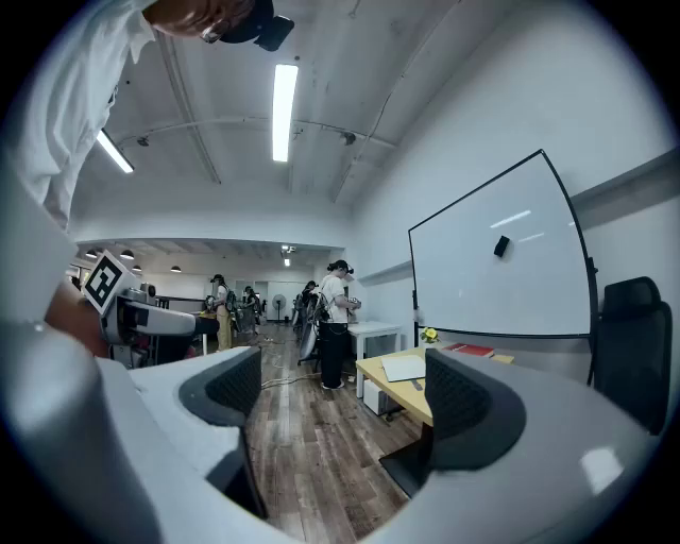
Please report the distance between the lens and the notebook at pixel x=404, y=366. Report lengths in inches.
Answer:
Around 27.8 inches.
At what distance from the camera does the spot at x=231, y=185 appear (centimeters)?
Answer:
Somewhere near 278.4 centimeters.
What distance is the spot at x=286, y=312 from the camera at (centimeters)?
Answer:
Close to 522.4 centimeters.
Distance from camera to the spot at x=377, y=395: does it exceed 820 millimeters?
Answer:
Yes.
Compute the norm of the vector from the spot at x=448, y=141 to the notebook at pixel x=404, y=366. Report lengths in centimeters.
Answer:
It's about 185.3 centimeters.
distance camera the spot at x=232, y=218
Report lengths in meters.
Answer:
2.730 meters from the camera.
